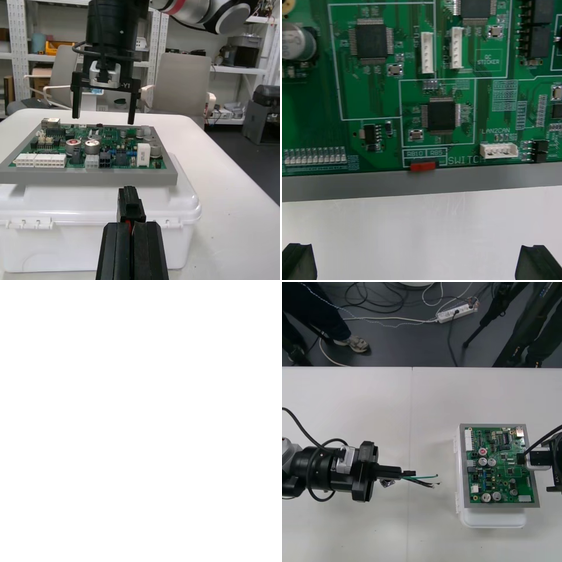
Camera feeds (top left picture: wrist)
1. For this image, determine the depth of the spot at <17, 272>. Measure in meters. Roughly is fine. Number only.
0.29
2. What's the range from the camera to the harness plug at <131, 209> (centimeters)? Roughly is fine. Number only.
12
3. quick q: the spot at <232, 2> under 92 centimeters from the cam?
Yes.
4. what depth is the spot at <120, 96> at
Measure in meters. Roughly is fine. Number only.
2.75
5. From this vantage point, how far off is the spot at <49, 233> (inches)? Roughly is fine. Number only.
11
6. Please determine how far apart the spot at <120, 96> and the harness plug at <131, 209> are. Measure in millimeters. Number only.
2701
